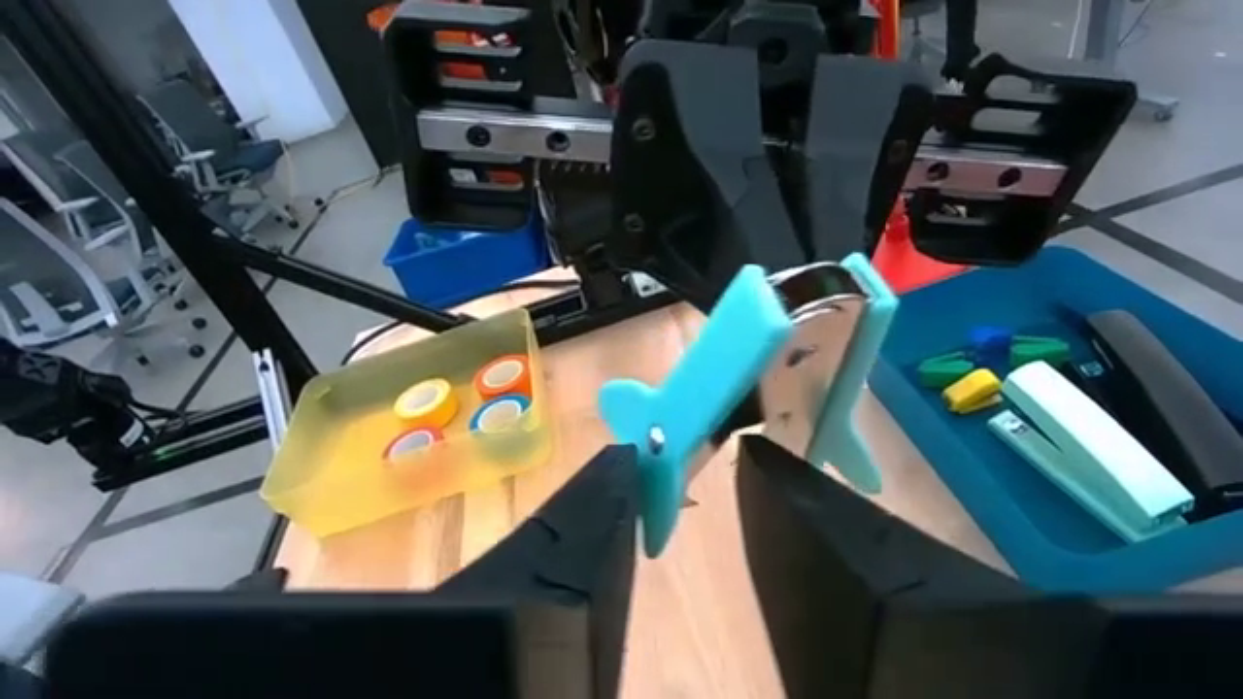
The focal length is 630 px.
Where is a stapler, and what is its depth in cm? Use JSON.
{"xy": [1088, 451], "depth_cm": 37.3}
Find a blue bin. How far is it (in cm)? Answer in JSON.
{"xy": [972, 509], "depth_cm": 40.4}
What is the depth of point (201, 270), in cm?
61.7
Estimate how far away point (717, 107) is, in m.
0.139
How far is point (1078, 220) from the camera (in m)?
2.135
